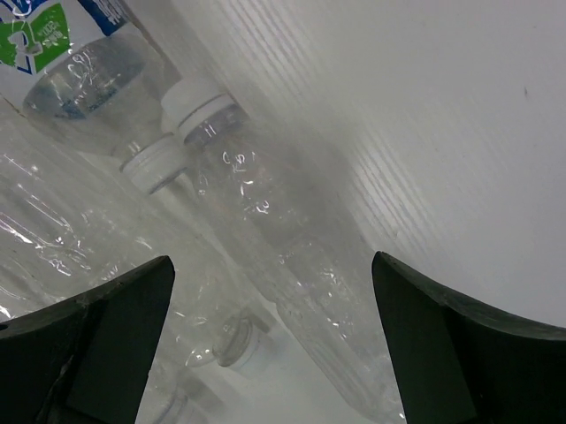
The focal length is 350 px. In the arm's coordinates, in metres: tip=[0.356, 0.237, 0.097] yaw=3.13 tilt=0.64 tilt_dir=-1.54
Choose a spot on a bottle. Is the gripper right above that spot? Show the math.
Bottle: pixel (260, 203)
Where the gripper would land: (280, 219)
Offset right in the image ≈ -0.012 m
Offset up in the image ≈ 0.010 m
Image right, in the arm's axes = (cos(yaw), sin(yaw)) = (cos(3.13), sin(3.13)) = (-1.000, 0.012)
Image up, in the arm's axes = (-sin(yaw), cos(yaw)) = (-0.012, -1.000)
Move = offset right × image right + offset up × image up = -0.012 × (-1.000, 0.012) + 0.010 × (-0.012, -1.000) = (0.012, -0.010) m
Target = tip + move = (0.356, 0.237) + (0.012, -0.010) = (0.368, 0.227) m
Length of the move = √(0.012² + (-0.010)²) = 0.016 m
Lined up (within 0.02 m)? 0.016 < 0.02, so yes
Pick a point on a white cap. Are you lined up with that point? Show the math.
White cap: pixel (162, 161)
Where the gripper would land: (280, 219)
Offset right in the image ≈ -0.054 m
Offset up in the image ≈ 0.039 m
Image right, in the arm's axes = (cos(yaw), sin(yaw)) = (cos(3.13), sin(3.13)) = (-1.000, 0.012)
Image up, in the arm's axes = (-sin(yaw), cos(yaw)) = (-0.012, -1.000)
Move = offset right × image right + offset up × image up = -0.054 × (-1.000, 0.012) + 0.039 × (-0.012, -1.000) = (0.054, -0.040) m
Target = tip + move = (0.356, 0.237) + (0.054, -0.040) = (0.410, 0.197) m
Length of the move = √(0.054² + (-0.040)²) = 0.067 m
Lined up (within 0.02 m)? 0.067 ≥ 0.02, so no
